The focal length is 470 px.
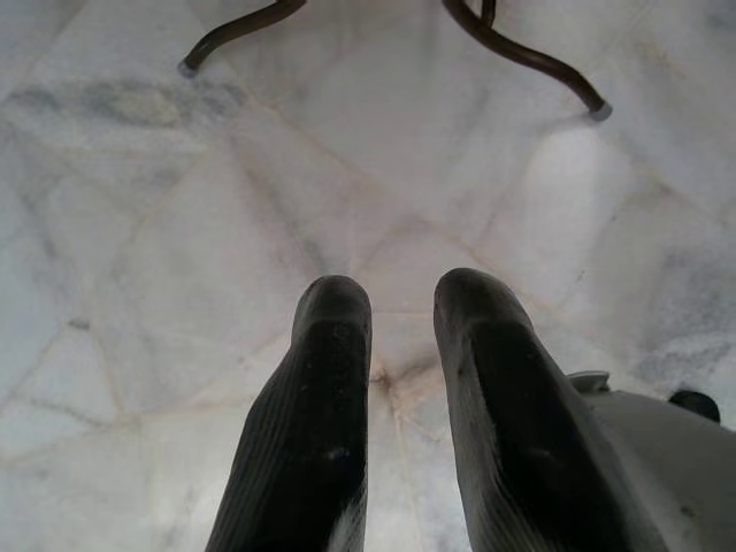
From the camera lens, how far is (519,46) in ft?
1.84

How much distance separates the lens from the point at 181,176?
2.255 feet

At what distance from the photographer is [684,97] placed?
0.66m

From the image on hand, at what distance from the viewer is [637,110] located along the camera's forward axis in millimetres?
657

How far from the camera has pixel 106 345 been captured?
668 mm

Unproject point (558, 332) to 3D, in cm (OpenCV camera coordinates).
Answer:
(25.3, 7.8, 63.2)

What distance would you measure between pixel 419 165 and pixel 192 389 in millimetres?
449

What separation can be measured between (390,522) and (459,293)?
0.62 metres

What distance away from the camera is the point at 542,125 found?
2.177 feet

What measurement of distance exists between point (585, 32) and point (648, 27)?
88 mm

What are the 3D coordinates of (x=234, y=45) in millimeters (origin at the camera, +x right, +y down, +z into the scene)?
(-208, -348, 705)

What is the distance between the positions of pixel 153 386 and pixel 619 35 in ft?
2.74

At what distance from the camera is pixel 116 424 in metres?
0.66

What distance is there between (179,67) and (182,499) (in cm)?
62.9

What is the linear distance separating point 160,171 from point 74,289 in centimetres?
21.2

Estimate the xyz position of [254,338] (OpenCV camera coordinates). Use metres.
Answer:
(-0.163, 0.088, 0.655)

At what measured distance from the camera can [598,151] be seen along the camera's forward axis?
0.66 metres

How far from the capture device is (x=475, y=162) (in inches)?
26.16
